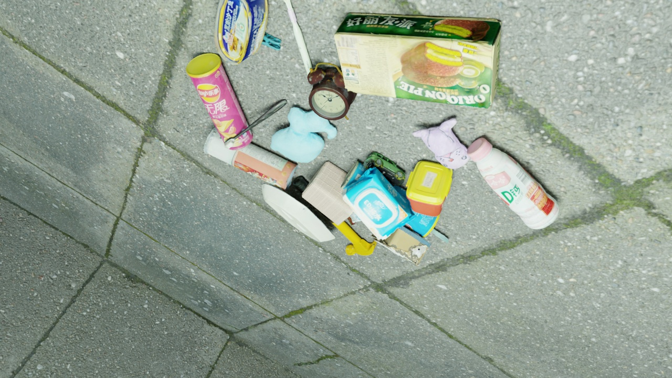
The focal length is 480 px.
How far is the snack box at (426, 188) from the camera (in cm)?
94.6
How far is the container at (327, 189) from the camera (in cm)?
109.3
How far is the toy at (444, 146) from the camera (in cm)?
86.5
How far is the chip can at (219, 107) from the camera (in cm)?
101.9
